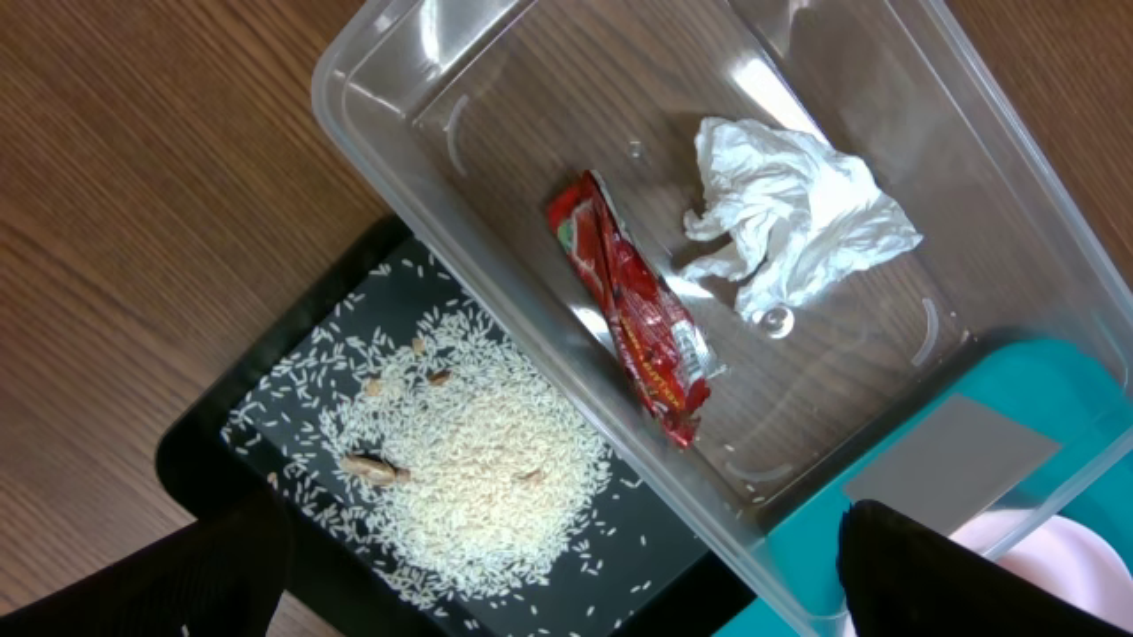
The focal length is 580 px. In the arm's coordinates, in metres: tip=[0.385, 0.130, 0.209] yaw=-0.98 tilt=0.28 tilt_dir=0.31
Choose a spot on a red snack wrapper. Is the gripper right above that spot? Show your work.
Red snack wrapper: at (666, 356)
Spot straight below the gripper: (541, 352)
Gap right in the picture ≈ 0.064 m
Gap up in the picture ≈ -0.018 m
Picture right, in the arm's axes = (cos(yaw), sin(yaw)) = (cos(-0.98), sin(-0.98)) = (0.557, -0.830)
Picture up, in the arm's axes = (-sin(yaw), cos(yaw)) = (0.830, 0.557)
Move = gap right × picture right + gap up × picture up = 0.064 × (0.557, -0.830) + (-0.018) × (0.830, 0.557) = (0.021, -0.063) m
Goal = tip + move = (0.385, 0.130) + (0.021, -0.063) = (0.406, 0.067) m
Distance to move = √(0.021² + (-0.063)²) = 0.066 m
Lined up (within 0.02 m)? 0.066 ≥ 0.02, so no
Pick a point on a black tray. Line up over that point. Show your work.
Black tray: at (209, 476)
Spot straight below the gripper: (541, 352)
Gap right in the picture ≈ -0.169 m
Gap up in the picture ≈ -0.085 m
Picture right, in the arm's axes = (cos(yaw), sin(yaw)) = (cos(-0.98), sin(-0.98)) = (0.557, -0.830)
Picture up, in the arm's axes = (-sin(yaw), cos(yaw)) = (0.830, 0.557)
Move = gap right × picture right + gap up × picture up = -0.169 × (0.557, -0.830) + (-0.085) × (0.830, 0.557) = (-0.165, 0.093) m
Goal = tip + move = (0.385, 0.130) + (-0.165, 0.093) = (0.220, 0.223) m
Distance to move = √((-0.165)² + 0.093²) = 0.189 m
Lined up already (within 0.02 m)? 0.189 ≥ 0.02, so no
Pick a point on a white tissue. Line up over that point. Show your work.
White tissue: at (816, 227)
Spot straight below the gripper: (541, 352)
Gap right in the picture ≈ 0.125 m
Gap up in the picture ≈ 0.046 m
Picture right, in the arm's axes = (cos(yaw), sin(yaw)) = (cos(-0.98), sin(-0.98)) = (0.557, -0.830)
Picture up, in the arm's axes = (-sin(yaw), cos(yaw)) = (0.830, 0.557)
Move = gap right × picture right + gap up × picture up = 0.125 × (0.557, -0.830) + 0.046 × (0.830, 0.557) = (0.108, -0.078) m
Goal = tip + move = (0.385, 0.130) + (0.108, -0.078) = (0.493, 0.052) m
Distance to move = √(0.108² + (-0.078)²) = 0.133 m
Lined up already (within 0.02 m)? 0.133 ≥ 0.02, so no
